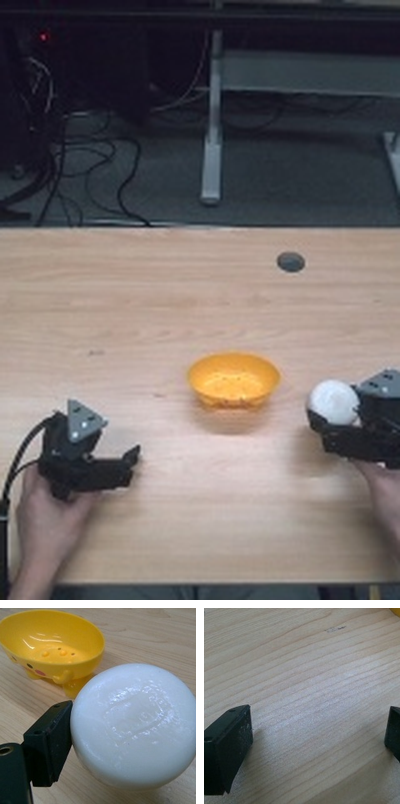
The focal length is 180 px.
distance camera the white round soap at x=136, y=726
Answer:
7.6 cm.
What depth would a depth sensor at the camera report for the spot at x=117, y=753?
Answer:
7.3 cm.
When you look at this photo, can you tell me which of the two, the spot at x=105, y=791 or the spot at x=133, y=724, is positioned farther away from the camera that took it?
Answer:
The spot at x=105, y=791.
